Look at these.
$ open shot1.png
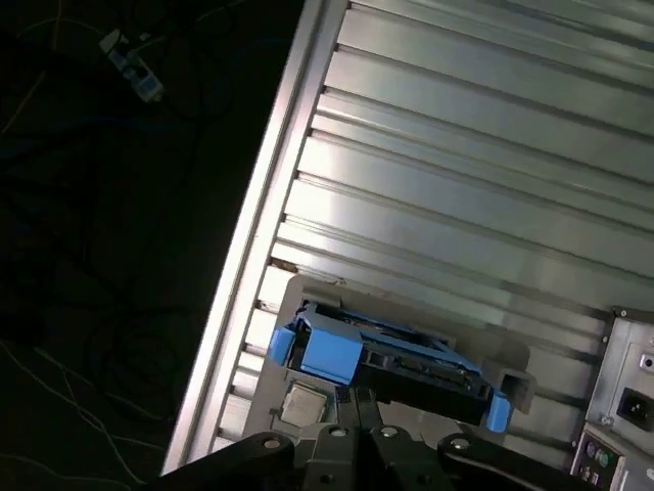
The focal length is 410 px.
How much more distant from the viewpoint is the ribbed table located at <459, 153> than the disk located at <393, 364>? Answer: 15.4 centimeters.
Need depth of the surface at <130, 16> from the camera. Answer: 117.1 centimeters.
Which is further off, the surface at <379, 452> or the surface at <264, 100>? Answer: The surface at <264, 100>.
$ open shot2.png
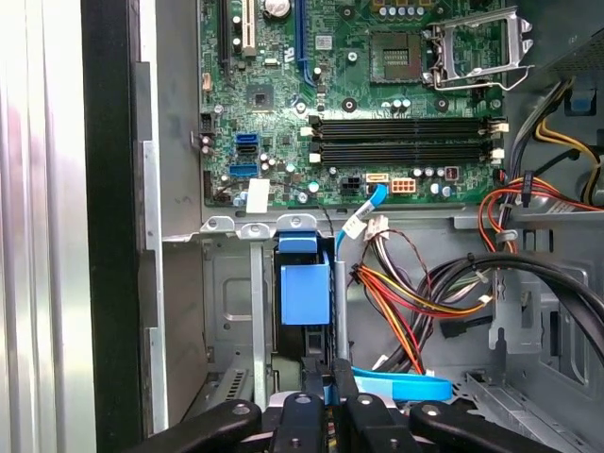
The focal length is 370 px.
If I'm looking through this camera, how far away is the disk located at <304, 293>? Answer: 16.3 centimeters.
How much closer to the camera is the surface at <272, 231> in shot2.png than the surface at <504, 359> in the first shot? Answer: 18.1 centimeters.
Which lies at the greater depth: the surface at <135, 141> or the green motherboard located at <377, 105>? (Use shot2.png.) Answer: The green motherboard located at <377, 105>.
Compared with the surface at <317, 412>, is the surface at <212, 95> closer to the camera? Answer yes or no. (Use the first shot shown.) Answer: No.
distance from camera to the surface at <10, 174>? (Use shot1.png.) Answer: 119.8 centimeters.
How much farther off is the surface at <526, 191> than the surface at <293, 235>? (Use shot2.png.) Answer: 10.0 centimeters.
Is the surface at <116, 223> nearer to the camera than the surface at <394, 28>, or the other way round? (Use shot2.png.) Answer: The surface at <116, 223>.
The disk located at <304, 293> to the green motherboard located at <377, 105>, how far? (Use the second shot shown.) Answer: 20.0 centimeters.
